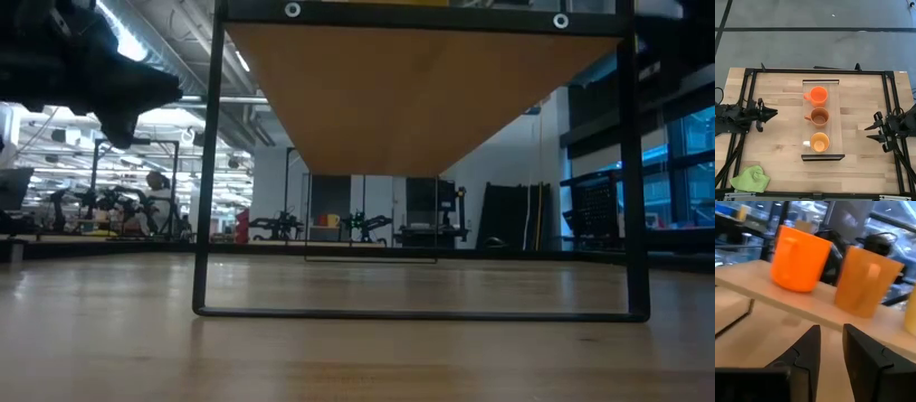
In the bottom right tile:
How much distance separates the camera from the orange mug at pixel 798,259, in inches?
Close to 10.2 in.
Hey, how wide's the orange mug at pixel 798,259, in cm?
Looks like 8.0 cm.
